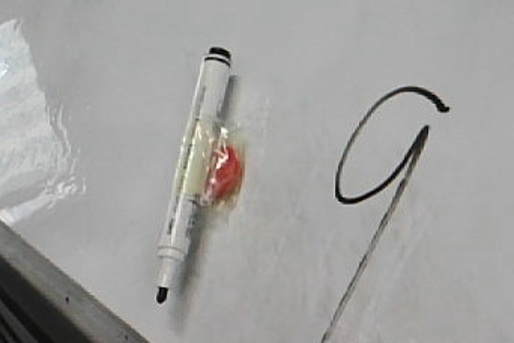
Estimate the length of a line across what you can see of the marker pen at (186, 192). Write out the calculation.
True span ≈ 13.6 cm
Edges: (159, 301), (222, 49)
Apparent span = √((222 − 159)² + (301 − 49)²) = 260 px
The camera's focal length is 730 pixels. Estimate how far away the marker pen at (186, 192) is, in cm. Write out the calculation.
Depth = focal length × true span / apparent span = 730 × 13.6 / 260 = 38.2 cm
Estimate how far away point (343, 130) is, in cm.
34.8
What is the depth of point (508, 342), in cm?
26.9
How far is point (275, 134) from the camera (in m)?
0.376
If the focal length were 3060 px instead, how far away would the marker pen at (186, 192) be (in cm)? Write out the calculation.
Depth = focal length × true span / apparent span = 3060 × 13.6 / 260 = 160.1 cm
